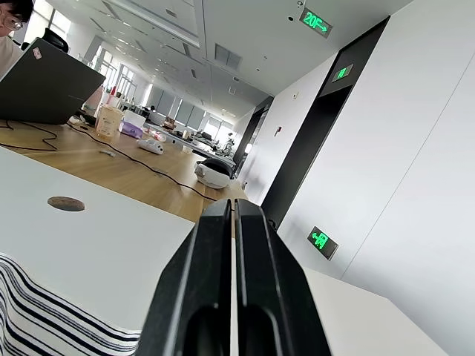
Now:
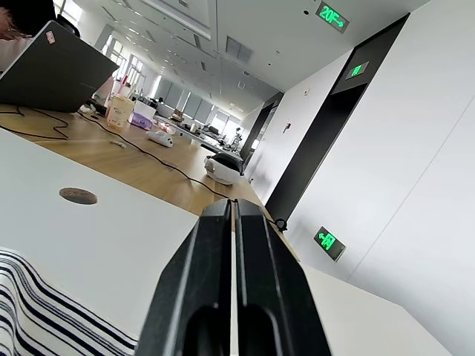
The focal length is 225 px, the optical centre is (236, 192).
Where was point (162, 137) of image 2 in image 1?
[152, 145]
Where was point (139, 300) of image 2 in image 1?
[123, 296]
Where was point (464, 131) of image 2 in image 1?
[445, 128]
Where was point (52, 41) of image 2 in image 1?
[39, 56]
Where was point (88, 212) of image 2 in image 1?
[75, 218]
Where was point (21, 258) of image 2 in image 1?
[10, 260]
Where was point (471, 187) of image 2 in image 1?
[454, 181]
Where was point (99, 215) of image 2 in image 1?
[86, 221]
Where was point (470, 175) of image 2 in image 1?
[452, 170]
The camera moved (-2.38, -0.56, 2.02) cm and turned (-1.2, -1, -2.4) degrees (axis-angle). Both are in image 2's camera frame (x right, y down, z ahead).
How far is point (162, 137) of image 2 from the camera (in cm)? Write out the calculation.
In image 1: (152, 145)
Lens distortion: small
With the camera's turn undone = (152, 145) rotated by (1.2, 1, 2.4) degrees = (158, 137)
Disparity in x = 158 − 162 = -4 px, too small to triangulate
Estimated depth ≈ 102.4 cm
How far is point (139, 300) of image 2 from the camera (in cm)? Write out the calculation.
In image 1: (123, 296)
Lens distortion: small
With the camera's turn undone = (123, 296) rotated by (1.2, 1, 2.4) degrees = (125, 285)
Disparity in y = 285 − 300 = -15 px
Pixels from centre = 285 − 192 = 93 px
Depth = (focal length × move down − pixels from centre × move ahead) / disparity = (225 × (-0.56) − 93 × 2.02) / (-15) = (-126 − 187.86) / (-15) = -313.86 / (-15) = 20.9 cm
